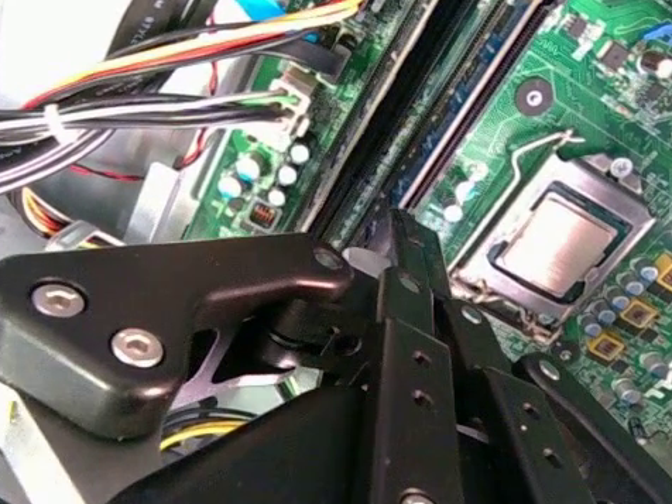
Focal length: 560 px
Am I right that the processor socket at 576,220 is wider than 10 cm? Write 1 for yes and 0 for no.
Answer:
0
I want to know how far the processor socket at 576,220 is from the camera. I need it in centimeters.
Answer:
It's about 19.2 cm away.
